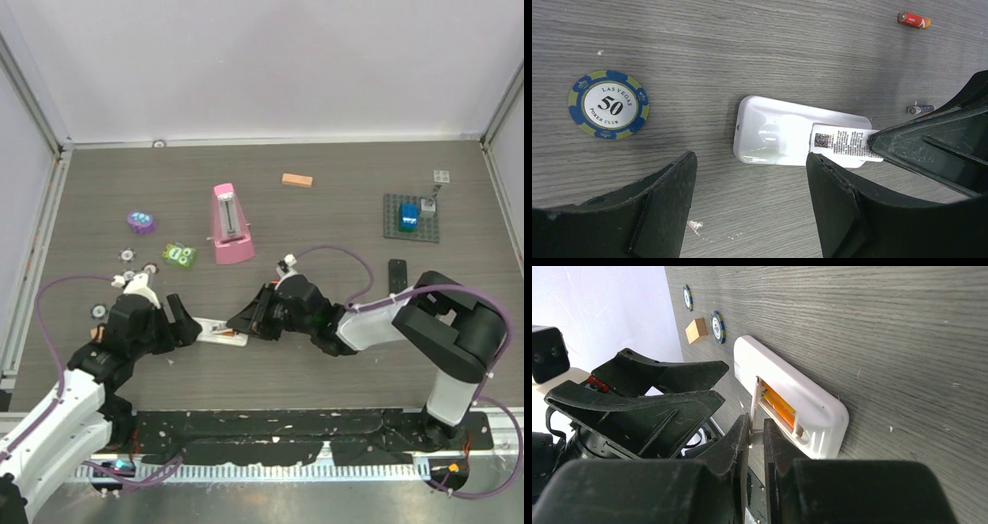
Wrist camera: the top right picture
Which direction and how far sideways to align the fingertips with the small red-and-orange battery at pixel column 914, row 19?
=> 165 millimetres to the right.
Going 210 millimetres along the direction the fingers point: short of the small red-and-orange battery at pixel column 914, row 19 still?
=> No
